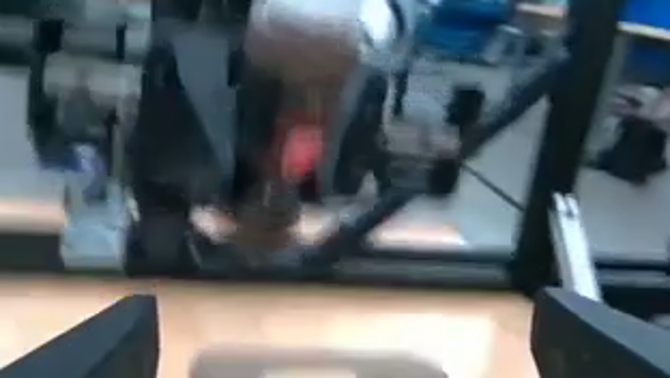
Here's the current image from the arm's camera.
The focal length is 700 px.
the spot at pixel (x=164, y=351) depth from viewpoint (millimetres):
497
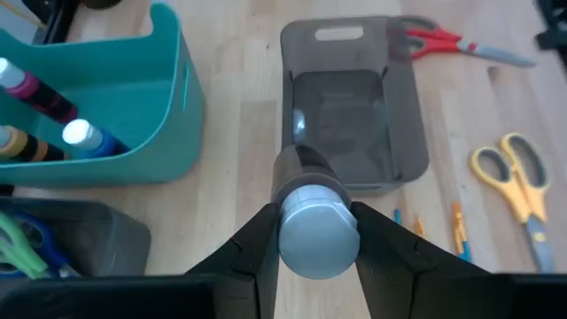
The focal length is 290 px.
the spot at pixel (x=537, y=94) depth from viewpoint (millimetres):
357
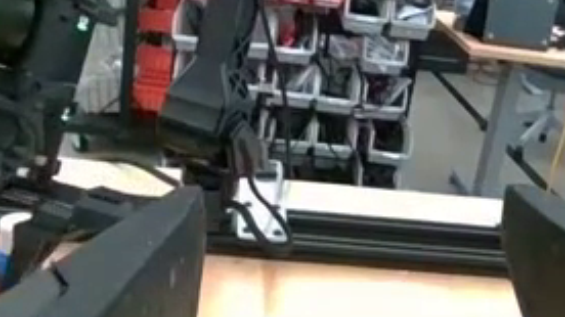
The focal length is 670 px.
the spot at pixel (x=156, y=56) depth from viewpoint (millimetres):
2663
